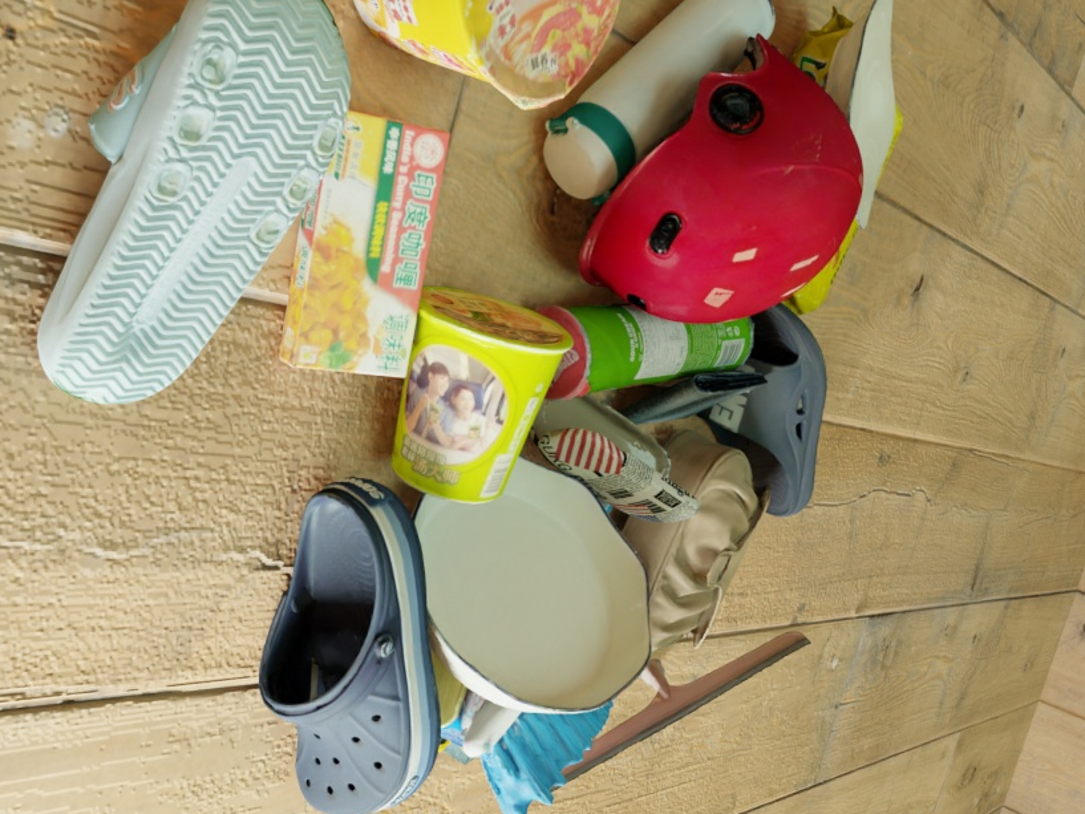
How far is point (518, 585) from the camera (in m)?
0.86
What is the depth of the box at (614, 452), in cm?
98.0
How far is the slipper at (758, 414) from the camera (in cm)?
114.7
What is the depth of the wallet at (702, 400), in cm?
105.8
